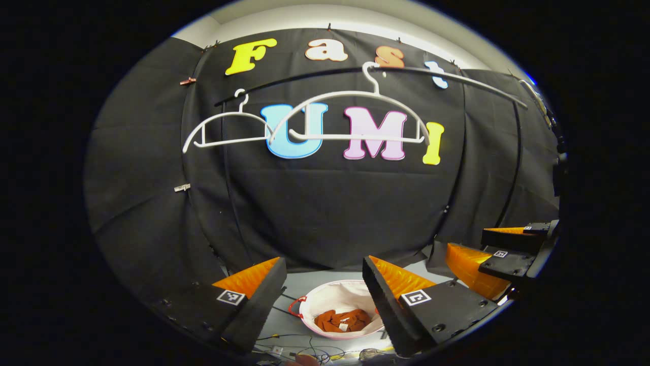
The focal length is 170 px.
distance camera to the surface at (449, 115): 28.4 inches
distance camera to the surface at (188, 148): 25.9 inches
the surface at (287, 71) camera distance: 25.0 inches
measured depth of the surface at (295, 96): 27.4 inches
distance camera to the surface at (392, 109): 28.6 inches
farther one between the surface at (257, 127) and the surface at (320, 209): the surface at (320, 209)
